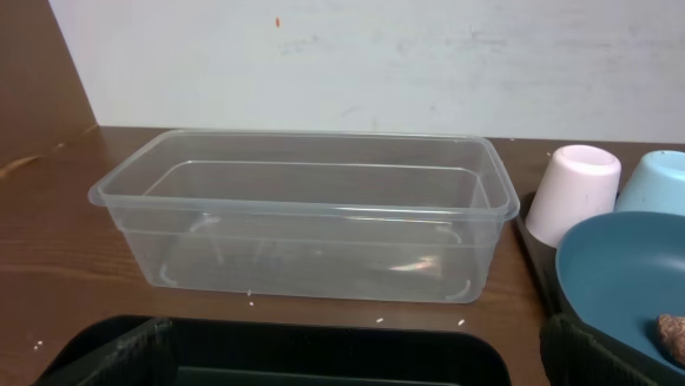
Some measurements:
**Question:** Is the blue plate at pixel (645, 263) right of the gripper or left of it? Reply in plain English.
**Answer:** Relative to my fingers, the blue plate at pixel (645, 263) is on my right.

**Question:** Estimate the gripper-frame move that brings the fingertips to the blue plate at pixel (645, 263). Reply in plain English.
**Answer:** Using the gripper's own axes, the move from the fingertips to the blue plate at pixel (645, 263) is 24.4 cm to the right, 12.0 cm down and 19.9 cm forward.

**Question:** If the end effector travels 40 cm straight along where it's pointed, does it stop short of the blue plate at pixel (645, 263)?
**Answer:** No.

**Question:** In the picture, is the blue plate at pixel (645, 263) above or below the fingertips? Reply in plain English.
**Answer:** In the picture, the blue plate at pixel (645, 263) is above the fingertips.

